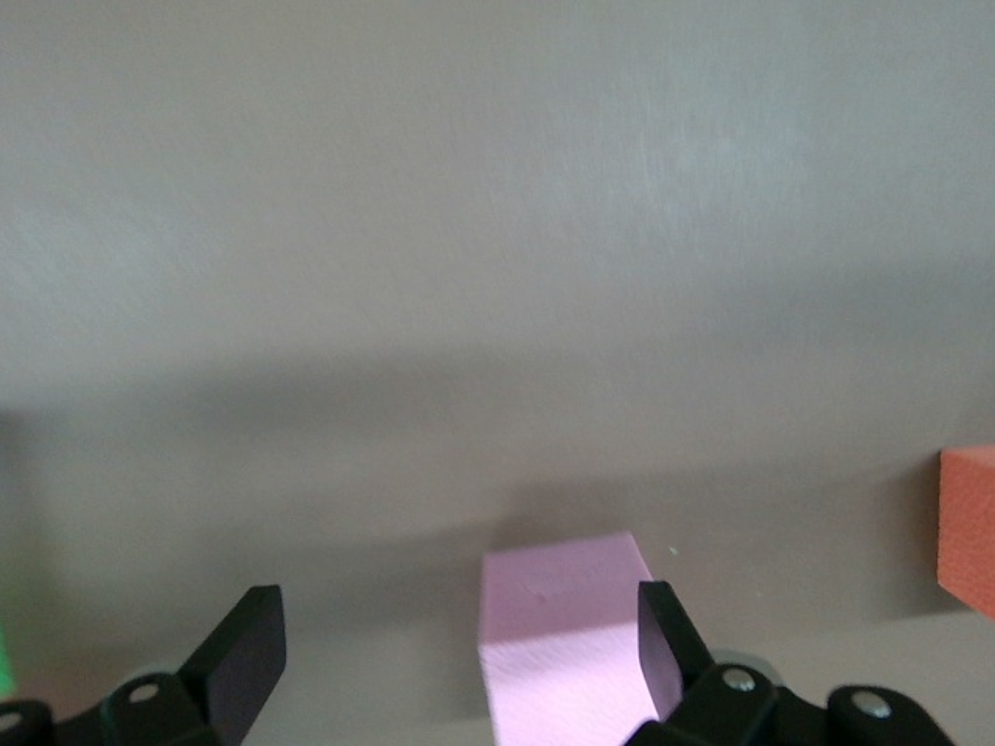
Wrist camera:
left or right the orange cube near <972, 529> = Right.
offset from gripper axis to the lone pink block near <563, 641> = Right by 30 mm, then down by 25 mm.
